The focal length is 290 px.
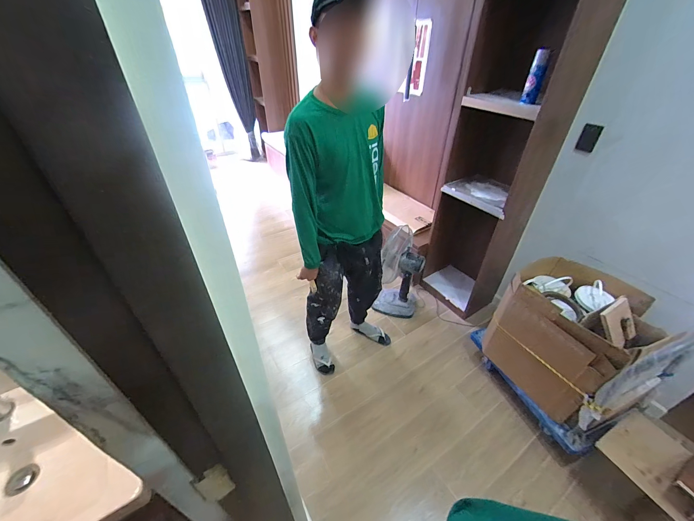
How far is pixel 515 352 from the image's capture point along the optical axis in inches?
58.96

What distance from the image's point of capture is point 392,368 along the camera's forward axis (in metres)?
1.674

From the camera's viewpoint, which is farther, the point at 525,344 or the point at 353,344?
the point at 353,344

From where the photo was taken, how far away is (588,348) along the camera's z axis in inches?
46.50

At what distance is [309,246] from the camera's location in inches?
46.67

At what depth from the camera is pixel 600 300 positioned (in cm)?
140.0

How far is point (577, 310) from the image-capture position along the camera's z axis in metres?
1.419

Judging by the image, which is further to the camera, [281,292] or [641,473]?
[281,292]

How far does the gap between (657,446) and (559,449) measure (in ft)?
1.258

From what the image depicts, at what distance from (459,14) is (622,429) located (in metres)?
2.183

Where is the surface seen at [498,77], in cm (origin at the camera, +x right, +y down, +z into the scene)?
(71.5, -86.7, 138.5)

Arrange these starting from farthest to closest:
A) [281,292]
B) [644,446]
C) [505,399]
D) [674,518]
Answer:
1. [281,292]
2. [505,399]
3. [644,446]
4. [674,518]

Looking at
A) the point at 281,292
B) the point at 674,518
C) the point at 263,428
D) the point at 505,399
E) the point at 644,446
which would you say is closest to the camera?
the point at 263,428

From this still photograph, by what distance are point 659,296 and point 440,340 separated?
1202mm

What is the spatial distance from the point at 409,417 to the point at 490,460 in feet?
1.293

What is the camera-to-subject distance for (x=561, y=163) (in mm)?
1581

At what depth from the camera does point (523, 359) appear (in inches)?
57.80

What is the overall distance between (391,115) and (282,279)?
1630mm

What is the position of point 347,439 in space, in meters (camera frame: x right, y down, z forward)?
(0.003, 0.899, 1.471)

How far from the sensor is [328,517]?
1.256 meters

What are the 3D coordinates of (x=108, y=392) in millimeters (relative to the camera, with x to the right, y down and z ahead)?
(-244, 135, 300)

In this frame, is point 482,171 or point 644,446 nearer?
point 644,446

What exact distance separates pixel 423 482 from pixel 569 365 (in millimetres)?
821
